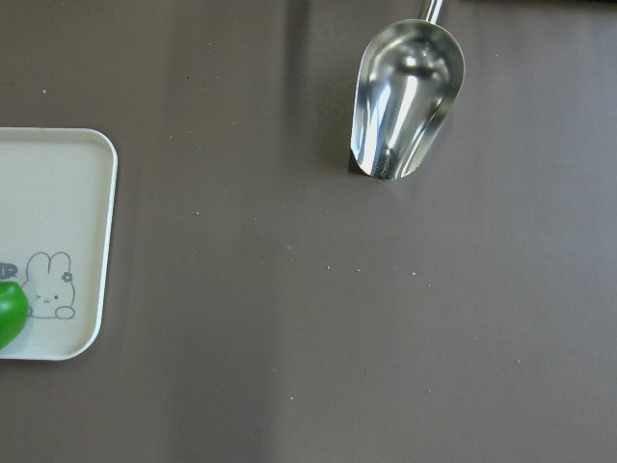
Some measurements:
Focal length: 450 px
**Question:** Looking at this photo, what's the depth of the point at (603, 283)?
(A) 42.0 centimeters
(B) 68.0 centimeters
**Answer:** A

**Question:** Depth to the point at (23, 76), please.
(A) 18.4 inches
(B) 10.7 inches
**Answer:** A

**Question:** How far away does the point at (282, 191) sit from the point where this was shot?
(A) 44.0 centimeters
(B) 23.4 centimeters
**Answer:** A

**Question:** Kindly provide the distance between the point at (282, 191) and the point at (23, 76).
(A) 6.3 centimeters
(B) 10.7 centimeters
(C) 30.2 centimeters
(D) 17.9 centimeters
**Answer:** C

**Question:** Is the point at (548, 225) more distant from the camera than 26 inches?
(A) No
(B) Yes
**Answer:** A

